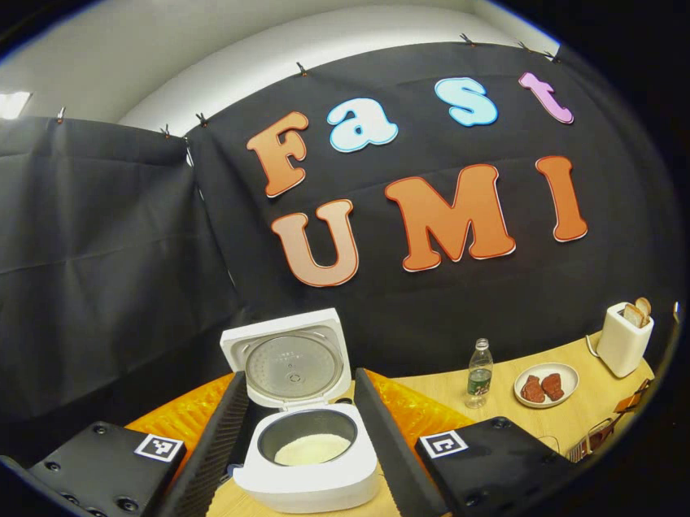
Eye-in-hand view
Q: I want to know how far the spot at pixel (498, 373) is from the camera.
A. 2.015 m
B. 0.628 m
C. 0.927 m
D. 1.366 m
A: B
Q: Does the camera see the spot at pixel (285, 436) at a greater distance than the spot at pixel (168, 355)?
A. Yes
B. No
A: B
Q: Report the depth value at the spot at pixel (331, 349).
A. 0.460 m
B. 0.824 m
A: A
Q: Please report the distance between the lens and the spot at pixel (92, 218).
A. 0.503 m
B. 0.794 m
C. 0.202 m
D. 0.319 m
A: A
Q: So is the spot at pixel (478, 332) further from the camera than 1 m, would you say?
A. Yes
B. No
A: B
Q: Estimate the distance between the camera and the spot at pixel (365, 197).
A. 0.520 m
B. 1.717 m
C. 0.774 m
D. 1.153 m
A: C
